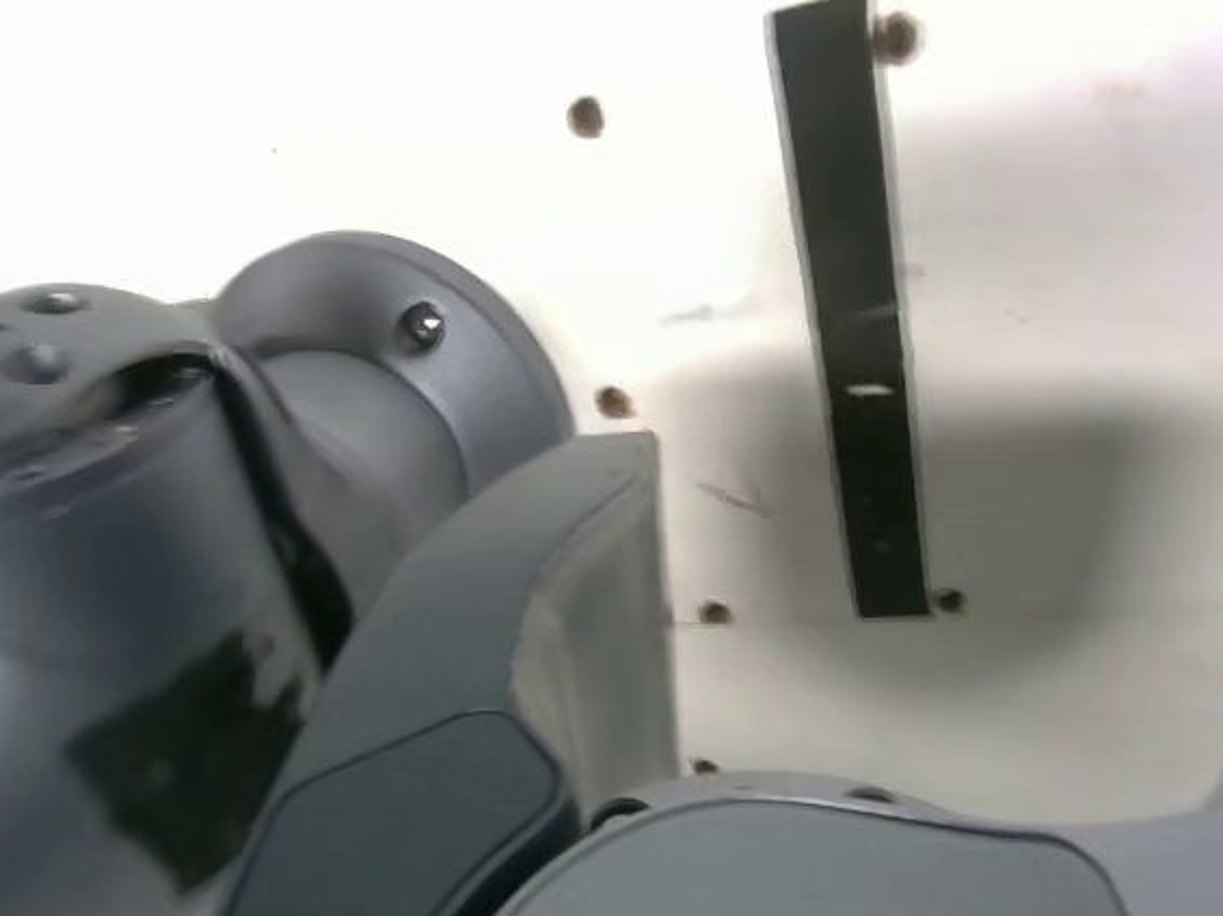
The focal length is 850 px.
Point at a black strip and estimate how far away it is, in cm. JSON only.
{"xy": [832, 124], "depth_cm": 17.0}
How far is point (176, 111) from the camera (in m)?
0.20
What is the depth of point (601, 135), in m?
0.18
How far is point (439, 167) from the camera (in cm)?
19.2
